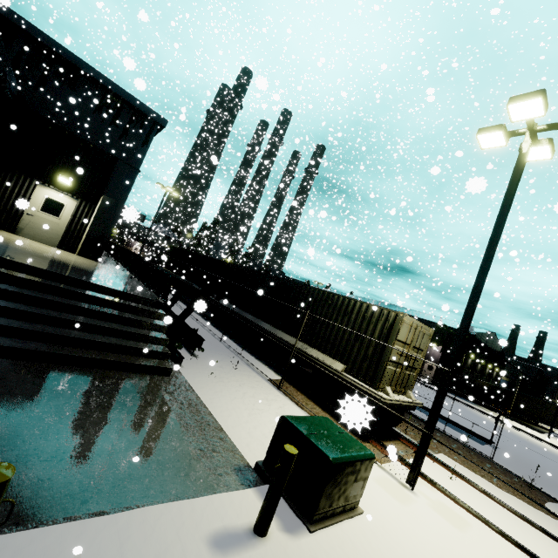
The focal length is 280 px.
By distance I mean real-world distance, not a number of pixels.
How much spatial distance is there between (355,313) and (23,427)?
9.21 metres

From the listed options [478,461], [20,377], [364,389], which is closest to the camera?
[20,377]

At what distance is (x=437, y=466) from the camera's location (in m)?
8.71

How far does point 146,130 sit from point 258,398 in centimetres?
2924

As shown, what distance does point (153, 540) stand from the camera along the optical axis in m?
3.12

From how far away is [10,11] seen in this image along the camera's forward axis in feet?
67.6

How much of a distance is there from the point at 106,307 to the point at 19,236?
24.4 feet

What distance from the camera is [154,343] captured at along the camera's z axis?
830cm

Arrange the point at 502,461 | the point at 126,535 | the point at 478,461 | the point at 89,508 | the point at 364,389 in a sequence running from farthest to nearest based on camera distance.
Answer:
the point at 502,461
the point at 478,461
the point at 364,389
the point at 89,508
the point at 126,535

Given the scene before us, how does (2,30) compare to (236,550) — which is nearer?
(236,550)

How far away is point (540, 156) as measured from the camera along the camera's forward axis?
26.6 feet

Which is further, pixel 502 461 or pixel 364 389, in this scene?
pixel 502 461

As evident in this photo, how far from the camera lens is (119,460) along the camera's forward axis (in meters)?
4.14

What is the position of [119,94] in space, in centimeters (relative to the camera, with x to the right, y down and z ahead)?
(-1450, -1680, 2542)

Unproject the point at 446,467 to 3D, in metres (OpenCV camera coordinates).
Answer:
(5.29, 5.95, 8.80)

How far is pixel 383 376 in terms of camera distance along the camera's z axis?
8883 millimetres

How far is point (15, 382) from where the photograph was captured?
195 inches

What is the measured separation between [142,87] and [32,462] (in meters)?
5.09

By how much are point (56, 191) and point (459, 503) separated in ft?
59.4

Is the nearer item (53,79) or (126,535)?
(126,535)

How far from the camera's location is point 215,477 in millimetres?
4586

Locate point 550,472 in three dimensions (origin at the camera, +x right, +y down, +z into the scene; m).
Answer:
(13.67, 9.72, 14.04)

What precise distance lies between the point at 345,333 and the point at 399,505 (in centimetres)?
536
